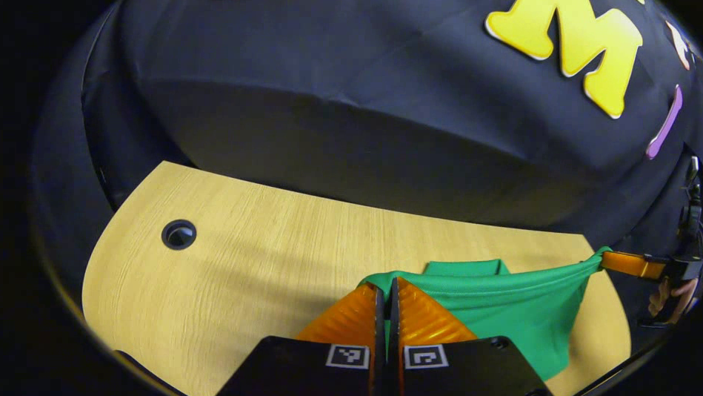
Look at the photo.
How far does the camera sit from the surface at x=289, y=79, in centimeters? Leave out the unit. 23.4
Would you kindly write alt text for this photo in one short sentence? Two grippers with orange fingers hold a green cloth stretched over a light wooden tabletop.
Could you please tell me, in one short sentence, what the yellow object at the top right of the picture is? It is a large yellow letter M with a pale edge, on a dark surface.
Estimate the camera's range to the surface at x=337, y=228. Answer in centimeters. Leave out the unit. 33.2
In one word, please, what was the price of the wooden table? Unknown
